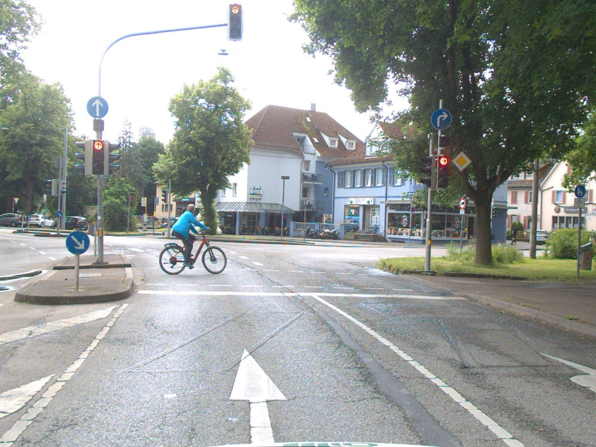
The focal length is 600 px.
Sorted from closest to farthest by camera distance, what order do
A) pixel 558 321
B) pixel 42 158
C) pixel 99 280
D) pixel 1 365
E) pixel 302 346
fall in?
1. pixel 1 365
2. pixel 302 346
3. pixel 558 321
4. pixel 99 280
5. pixel 42 158

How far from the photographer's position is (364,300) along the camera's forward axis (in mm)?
11623

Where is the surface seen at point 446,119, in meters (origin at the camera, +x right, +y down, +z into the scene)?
(4.36, -2.92, 17.58)

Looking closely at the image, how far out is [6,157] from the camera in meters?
73.7

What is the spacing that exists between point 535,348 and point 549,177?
2531 inches

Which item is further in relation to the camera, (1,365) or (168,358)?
(168,358)

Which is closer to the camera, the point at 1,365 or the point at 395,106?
the point at 1,365

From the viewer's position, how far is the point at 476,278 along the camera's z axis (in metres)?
17.9

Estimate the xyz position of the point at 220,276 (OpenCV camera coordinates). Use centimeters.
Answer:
(-198, 129, 1533)

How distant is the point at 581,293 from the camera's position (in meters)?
14.4

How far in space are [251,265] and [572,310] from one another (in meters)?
10.8

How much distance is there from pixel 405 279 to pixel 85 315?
969cm

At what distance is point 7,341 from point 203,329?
2427 mm

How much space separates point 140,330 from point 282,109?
213ft

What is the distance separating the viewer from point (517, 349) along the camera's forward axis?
7.41 m

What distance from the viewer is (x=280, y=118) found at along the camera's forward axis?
69957 mm

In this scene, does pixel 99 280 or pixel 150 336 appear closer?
pixel 150 336

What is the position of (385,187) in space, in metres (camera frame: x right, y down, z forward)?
(8.20, -3.22, 56.06)

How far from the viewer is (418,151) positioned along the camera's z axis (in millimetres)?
21898

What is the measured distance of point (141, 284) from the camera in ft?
42.9

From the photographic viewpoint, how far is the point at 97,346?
23.2 feet

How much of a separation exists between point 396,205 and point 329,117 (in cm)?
2372

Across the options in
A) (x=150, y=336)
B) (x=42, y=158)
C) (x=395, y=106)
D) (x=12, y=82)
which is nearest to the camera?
(x=150, y=336)
